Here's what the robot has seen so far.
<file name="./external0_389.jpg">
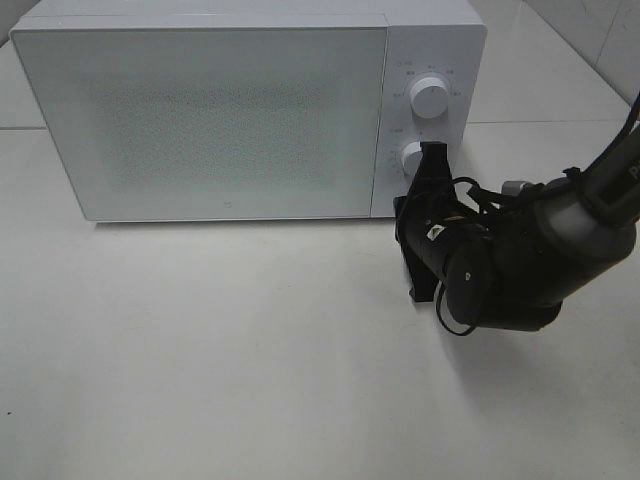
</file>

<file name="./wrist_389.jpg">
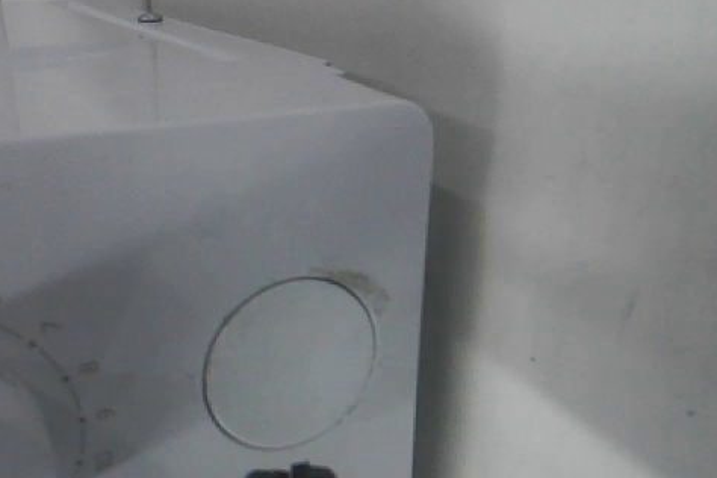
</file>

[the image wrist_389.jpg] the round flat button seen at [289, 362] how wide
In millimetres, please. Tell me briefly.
Roughly 35 millimeters.
